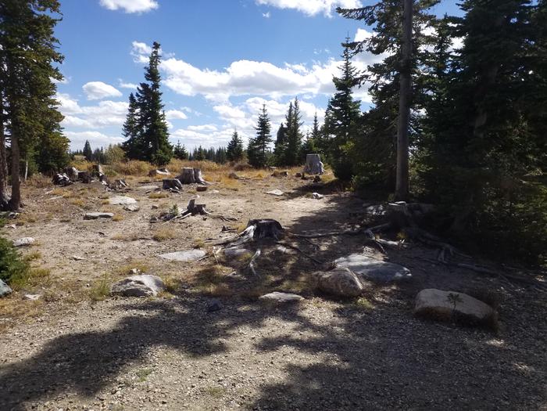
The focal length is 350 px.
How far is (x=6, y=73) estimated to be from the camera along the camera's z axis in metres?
13.4

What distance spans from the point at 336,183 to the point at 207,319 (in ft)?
58.7

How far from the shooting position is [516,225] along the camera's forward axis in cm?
972

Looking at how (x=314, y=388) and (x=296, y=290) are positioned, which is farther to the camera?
(x=296, y=290)

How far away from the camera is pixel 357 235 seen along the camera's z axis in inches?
470

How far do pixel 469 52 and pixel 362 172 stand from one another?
30.9 feet

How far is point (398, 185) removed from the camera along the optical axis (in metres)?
14.7

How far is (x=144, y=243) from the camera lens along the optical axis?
36.3ft

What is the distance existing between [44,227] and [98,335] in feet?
30.1

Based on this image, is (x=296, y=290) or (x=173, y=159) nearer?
(x=296, y=290)

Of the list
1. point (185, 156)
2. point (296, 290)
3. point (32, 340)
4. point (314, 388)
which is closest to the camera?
point (314, 388)

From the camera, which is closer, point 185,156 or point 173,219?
point 173,219

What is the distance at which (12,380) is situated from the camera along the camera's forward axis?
4047 millimetres

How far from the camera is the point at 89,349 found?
486 cm

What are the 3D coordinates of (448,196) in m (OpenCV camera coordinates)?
(5.26, -0.26, 10.45)

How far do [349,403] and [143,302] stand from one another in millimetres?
4302

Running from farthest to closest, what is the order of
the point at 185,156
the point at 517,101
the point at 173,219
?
the point at 185,156
the point at 173,219
the point at 517,101

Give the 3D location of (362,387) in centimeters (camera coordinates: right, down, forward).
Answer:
(113, 229, 439)

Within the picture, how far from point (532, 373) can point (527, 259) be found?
20.7ft

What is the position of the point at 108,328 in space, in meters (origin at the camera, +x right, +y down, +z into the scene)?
(-2.63, 1.95, 5.54)

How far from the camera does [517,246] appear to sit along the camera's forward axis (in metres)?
10.1

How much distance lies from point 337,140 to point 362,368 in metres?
13.7

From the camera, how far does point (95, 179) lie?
23.2 meters
